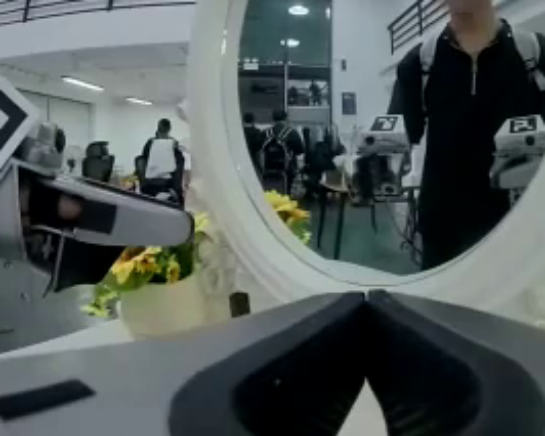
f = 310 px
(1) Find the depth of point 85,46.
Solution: 3627 millimetres
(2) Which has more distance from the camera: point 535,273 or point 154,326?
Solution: Point 154,326
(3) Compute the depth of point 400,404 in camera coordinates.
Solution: 91 millimetres
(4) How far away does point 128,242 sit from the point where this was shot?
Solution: 218 millimetres
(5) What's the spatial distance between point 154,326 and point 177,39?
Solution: 3972 millimetres
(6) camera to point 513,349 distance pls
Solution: 61 millimetres
